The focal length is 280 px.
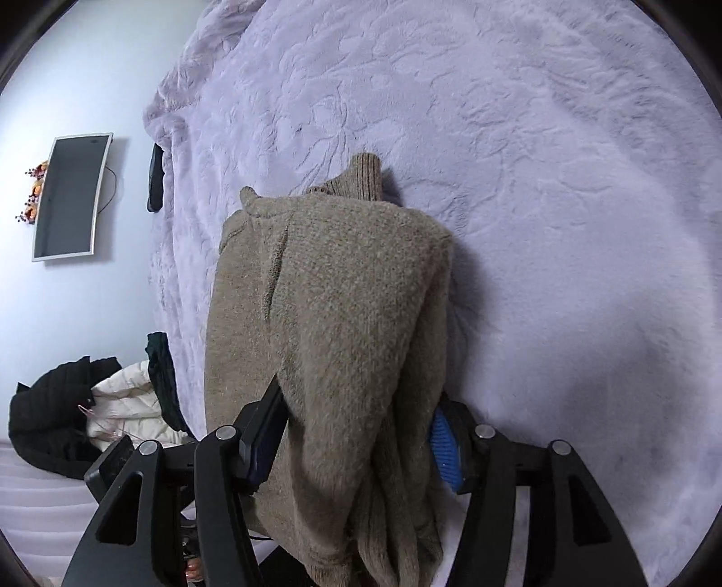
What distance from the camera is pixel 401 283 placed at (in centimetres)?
8.5

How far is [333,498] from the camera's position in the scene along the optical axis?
8.7 cm

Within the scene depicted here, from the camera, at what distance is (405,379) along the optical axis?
3.87 inches

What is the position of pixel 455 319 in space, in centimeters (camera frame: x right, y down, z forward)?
(4.6, 0.5, 12.0)

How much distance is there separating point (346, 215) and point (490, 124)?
88mm

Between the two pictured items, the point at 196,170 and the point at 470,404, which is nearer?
the point at 470,404

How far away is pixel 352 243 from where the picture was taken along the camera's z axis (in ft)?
0.311

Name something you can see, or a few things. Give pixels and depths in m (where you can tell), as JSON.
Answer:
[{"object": "ribbed cuff", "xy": [368, 176], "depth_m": 0.124}, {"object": "dark screen", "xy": [70, 197]}]

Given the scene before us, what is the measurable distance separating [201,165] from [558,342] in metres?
0.463

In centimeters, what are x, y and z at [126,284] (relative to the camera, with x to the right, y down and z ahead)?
(-119.2, -13.0, 108.2)

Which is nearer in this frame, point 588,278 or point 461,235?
point 588,278

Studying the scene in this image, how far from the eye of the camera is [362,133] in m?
0.151

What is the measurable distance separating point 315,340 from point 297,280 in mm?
26

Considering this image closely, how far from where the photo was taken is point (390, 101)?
0.135 metres

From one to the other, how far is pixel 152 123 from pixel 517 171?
28.70 inches

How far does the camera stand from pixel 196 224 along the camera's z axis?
35.4 centimetres

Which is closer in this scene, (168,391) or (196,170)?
(196,170)

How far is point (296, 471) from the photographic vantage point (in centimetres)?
9.8
